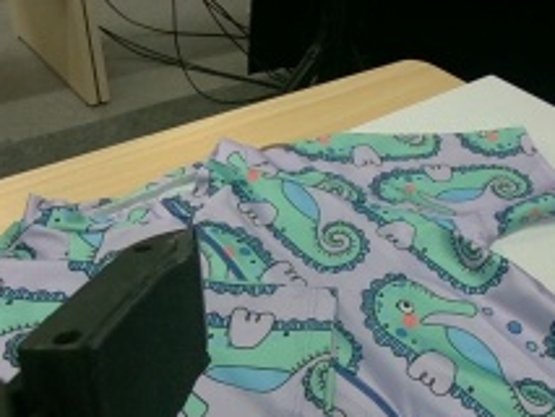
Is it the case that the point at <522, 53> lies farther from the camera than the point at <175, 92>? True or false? false
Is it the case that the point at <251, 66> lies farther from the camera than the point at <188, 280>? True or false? true
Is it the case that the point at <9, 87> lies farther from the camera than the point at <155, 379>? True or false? true
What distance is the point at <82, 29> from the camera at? 1.62 m, roughly.
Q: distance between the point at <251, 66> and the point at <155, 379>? It comes to 1.55 m.
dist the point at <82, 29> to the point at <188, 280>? 1.68 m
